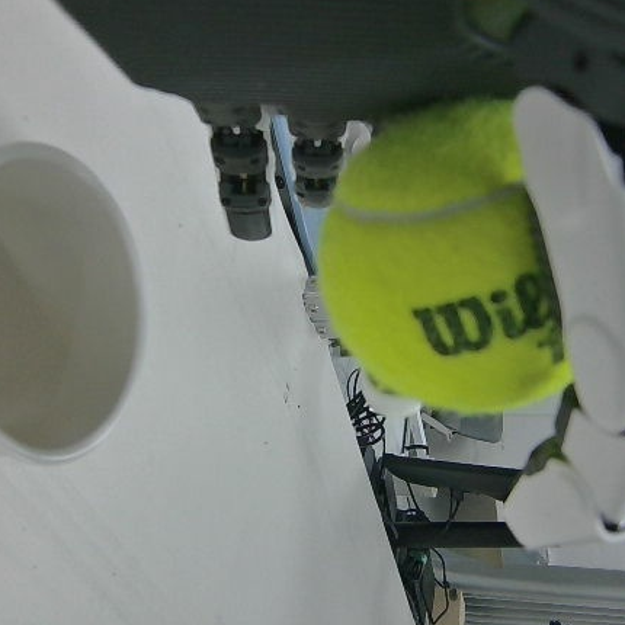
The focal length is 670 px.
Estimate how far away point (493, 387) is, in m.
0.116
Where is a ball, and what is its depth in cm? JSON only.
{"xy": [436, 282], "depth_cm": 10.6}
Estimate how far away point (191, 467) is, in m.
0.465
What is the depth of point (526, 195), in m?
0.099
